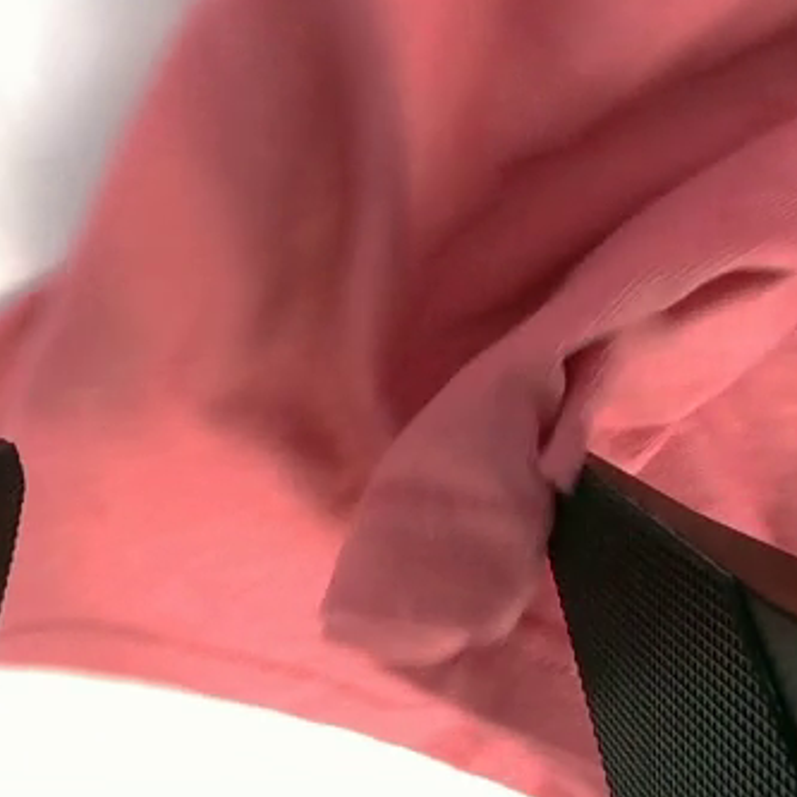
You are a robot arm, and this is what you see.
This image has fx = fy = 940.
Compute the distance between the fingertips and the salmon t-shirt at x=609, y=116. approximately 7.5cm
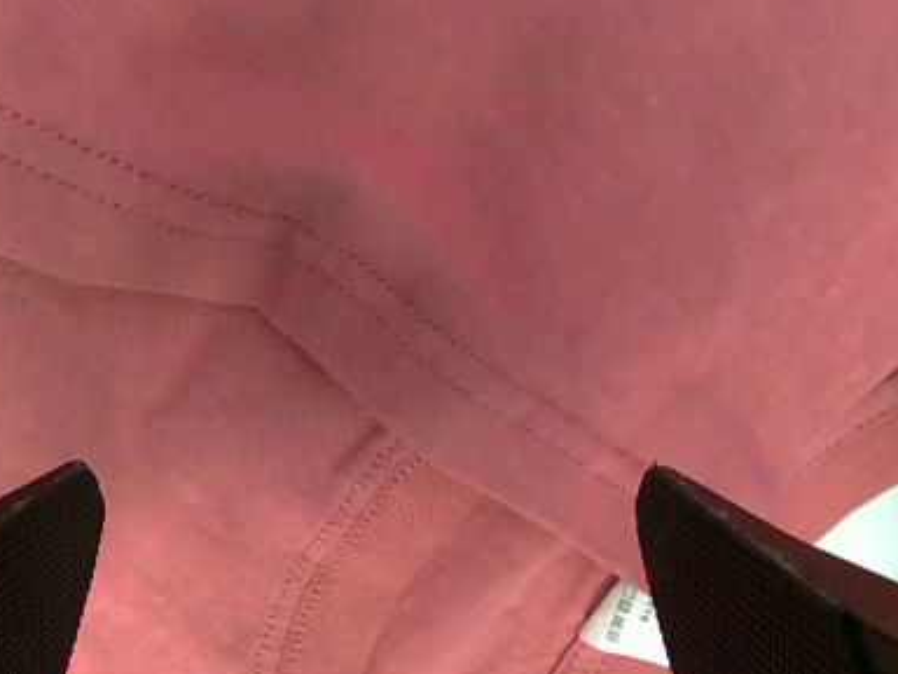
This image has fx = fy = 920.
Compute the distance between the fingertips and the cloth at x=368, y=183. approximately 4.9cm
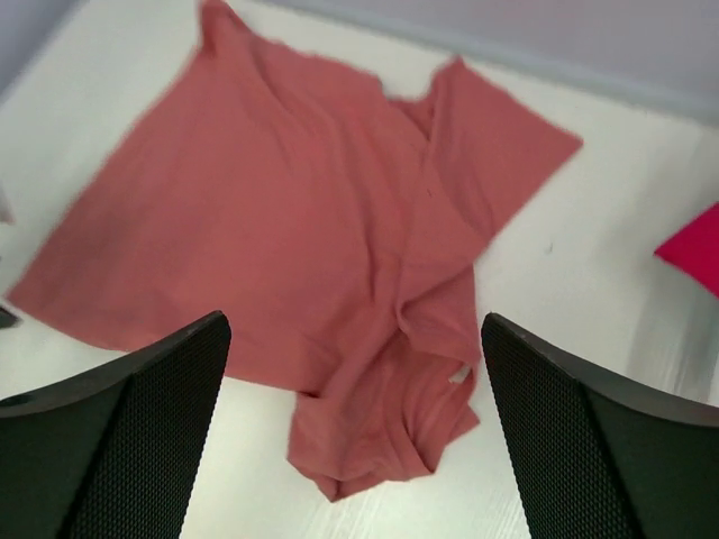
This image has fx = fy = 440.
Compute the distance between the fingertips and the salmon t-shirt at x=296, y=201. approximately 38.4cm
